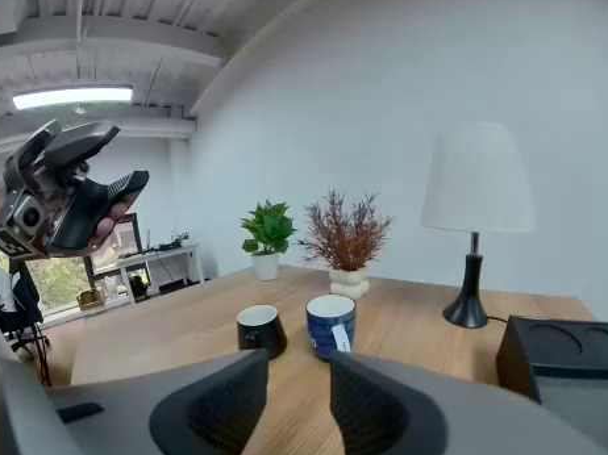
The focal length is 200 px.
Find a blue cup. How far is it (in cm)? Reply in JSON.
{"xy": [330, 322], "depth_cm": 26.6}
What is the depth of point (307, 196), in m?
1.308
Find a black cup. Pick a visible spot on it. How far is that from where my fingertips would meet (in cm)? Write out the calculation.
Where the fingertips would meet: pixel (286, 347), depth: about 10.7 cm
Black cup: pixel (258, 328), depth: about 30.4 cm
Forward = object depth - fingertip depth = 30.4 - 10.7 = 19.7 cm
Right of the fingertips: about -5.8 cm
Down from the fingertips: about 6.5 cm
Straight-line distance = sqrt(forward^2 + right^2 + down^2) = sqrt(19.7^2 + (-5.8)^2 + 6.5^2) = 21.5 cm
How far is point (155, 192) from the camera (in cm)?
268.2
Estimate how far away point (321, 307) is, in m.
0.307
